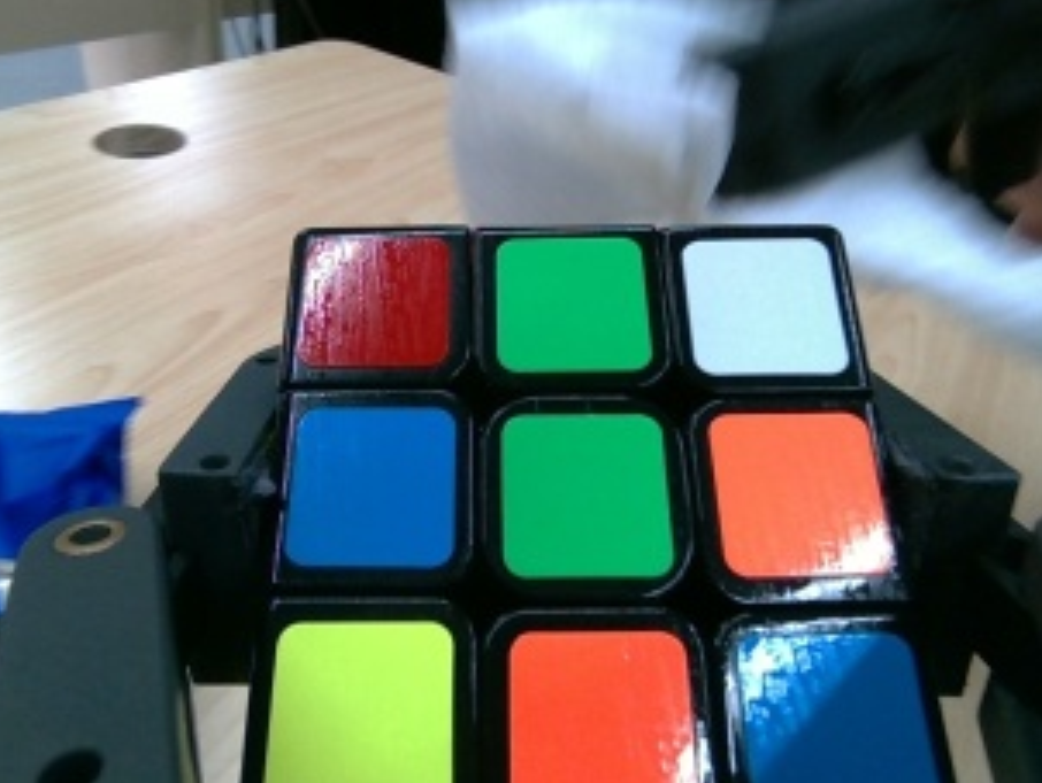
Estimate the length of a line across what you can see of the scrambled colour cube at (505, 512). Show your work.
True size ≈ 6.1 cm
Opposite edges: (281, 512), (891, 512)
Size in the image = 891 − 281 = 610 px
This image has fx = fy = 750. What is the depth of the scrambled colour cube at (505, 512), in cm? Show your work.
Distance = focal length × true size ÷ size in the image = 750 × 6.1 ÷ 610 = 7.5 cm
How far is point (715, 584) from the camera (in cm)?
7.1
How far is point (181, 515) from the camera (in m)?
0.074
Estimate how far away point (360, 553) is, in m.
0.074
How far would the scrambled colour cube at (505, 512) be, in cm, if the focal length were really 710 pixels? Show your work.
Distance = focal length × true size ÷ size in the image = 710 × 6.1 ÷ 610 = 7.1 cm
